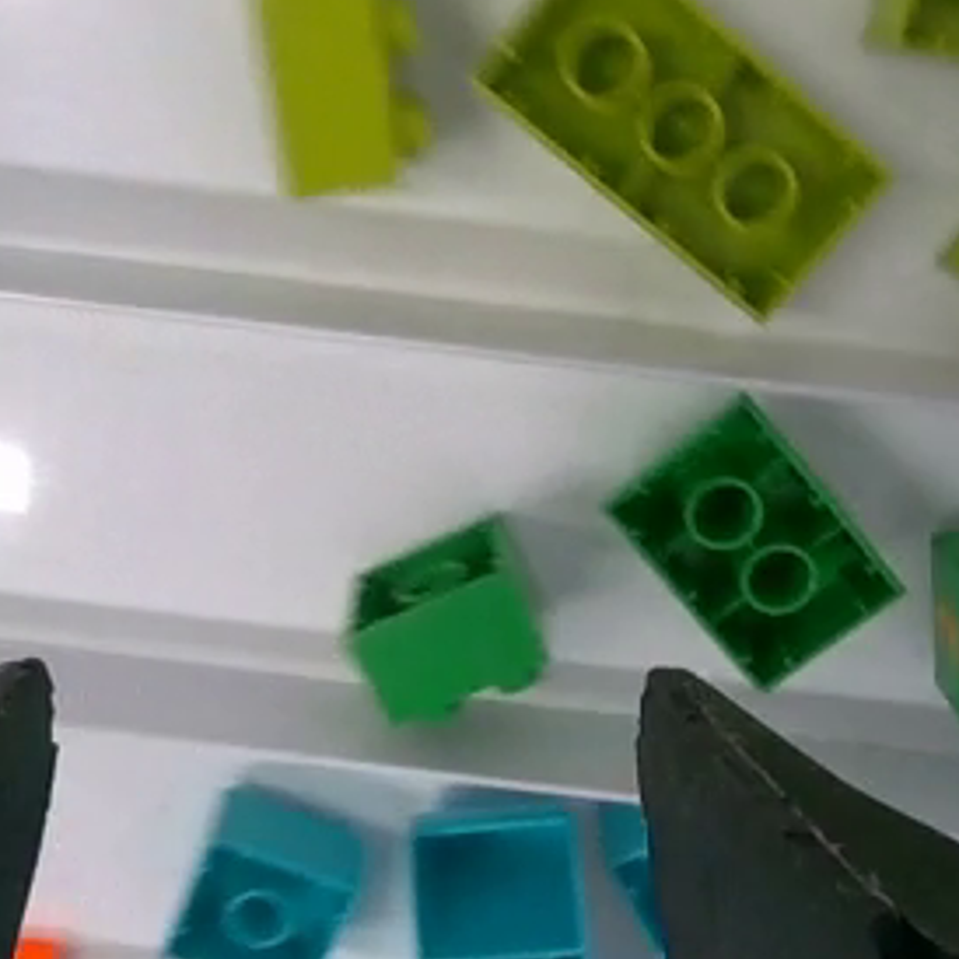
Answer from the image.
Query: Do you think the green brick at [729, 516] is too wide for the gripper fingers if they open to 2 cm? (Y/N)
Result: Y
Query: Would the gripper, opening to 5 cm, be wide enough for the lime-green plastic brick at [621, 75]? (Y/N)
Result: Y
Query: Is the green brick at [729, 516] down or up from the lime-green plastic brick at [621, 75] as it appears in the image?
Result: down
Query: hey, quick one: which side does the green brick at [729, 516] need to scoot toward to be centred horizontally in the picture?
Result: left
